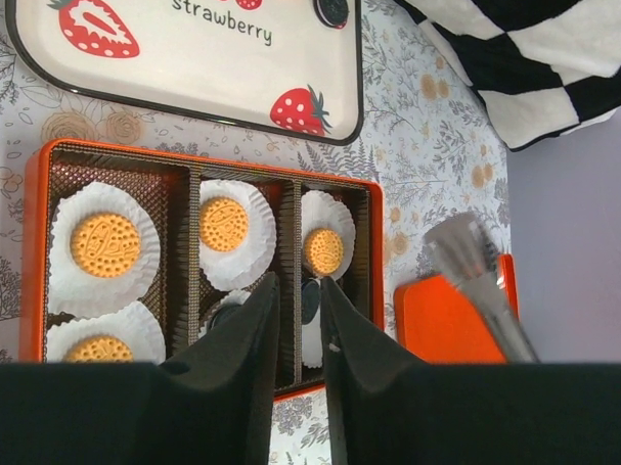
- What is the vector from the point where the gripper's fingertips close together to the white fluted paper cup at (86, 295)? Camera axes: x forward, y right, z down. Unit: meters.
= (0.169, -0.158, 0.033)
